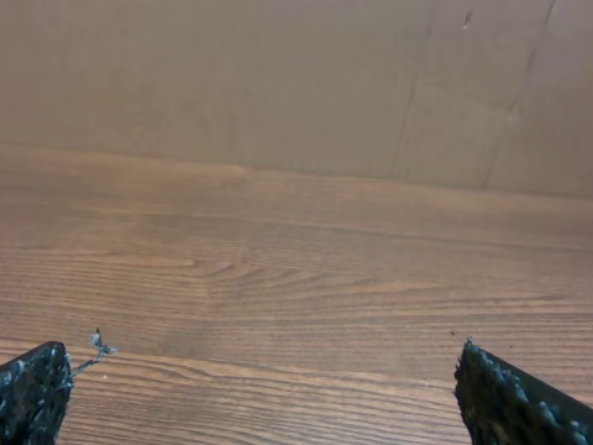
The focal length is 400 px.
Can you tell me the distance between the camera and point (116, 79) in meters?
0.56

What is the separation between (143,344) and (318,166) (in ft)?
1.32

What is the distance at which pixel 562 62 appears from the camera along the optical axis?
557 millimetres

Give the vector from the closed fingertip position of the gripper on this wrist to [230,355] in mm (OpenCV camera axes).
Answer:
(-43, 67, 208)

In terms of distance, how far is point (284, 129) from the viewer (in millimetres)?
598

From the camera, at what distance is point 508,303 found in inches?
15.70

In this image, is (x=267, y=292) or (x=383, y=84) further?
(x=383, y=84)

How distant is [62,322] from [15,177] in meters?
0.31

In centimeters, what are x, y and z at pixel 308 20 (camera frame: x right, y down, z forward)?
(1.5, -26.6, 52.8)

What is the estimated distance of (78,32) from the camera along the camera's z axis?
0.53 metres

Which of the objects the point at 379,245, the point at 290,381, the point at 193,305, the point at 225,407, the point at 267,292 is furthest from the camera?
the point at 379,245

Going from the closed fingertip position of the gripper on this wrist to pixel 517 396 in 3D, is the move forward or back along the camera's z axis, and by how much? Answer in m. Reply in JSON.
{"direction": "back", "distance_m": 0.018}

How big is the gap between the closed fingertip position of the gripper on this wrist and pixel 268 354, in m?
0.23

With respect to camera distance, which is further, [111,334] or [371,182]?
[371,182]

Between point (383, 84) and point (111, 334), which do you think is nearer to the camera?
point (111, 334)

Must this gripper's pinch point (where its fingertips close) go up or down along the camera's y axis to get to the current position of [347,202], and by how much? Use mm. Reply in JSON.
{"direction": "up", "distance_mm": 61}

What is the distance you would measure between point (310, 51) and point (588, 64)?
1.218ft

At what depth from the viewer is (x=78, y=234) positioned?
41.6 centimetres

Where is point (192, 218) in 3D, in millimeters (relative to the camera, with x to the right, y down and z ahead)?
(-124, -5, 470)

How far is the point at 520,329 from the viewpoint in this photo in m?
0.37

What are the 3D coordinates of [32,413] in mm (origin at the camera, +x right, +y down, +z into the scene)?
(-54, 39, 78)

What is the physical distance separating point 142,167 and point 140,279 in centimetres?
26.4

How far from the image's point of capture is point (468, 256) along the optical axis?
46.4cm

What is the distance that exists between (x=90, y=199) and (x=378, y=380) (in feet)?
1.28

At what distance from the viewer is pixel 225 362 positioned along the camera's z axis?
0.30 meters

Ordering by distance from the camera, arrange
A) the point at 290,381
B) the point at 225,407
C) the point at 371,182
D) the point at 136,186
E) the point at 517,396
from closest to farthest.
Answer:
the point at 517,396 < the point at 225,407 < the point at 290,381 < the point at 136,186 < the point at 371,182

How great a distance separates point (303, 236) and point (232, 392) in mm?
218
